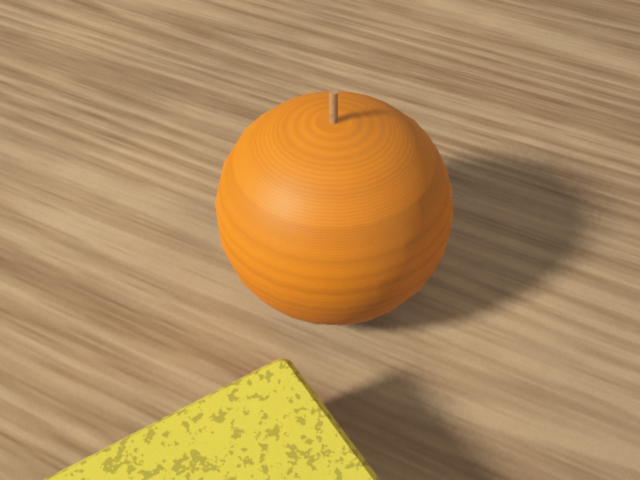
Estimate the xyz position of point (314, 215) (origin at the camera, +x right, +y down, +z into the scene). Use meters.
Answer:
(-0.001, -0.007, 0.221)

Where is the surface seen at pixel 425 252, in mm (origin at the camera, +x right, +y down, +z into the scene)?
(30, 4, 234)

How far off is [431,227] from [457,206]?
74 mm

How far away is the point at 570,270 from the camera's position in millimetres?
282

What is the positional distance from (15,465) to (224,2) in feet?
0.833

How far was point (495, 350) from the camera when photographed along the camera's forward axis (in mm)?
259

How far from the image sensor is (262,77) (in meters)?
0.363

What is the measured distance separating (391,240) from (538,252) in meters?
0.084

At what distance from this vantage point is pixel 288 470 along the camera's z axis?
0.196m

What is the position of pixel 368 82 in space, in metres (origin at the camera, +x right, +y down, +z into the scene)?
(0.021, -0.068, 0.359)

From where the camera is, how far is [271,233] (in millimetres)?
226

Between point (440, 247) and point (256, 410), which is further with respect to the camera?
point (440, 247)

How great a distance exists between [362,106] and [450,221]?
0.043 metres

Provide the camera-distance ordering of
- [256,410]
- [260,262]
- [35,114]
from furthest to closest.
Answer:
[35,114] → [260,262] → [256,410]

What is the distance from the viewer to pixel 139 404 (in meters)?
0.247

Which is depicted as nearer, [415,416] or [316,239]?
[316,239]

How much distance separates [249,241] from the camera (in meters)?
0.231

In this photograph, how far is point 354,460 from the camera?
19.8 cm

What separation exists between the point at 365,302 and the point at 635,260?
0.355 feet

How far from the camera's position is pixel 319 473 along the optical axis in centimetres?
19.6

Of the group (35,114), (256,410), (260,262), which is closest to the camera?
(256,410)

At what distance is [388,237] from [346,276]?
1.6 centimetres
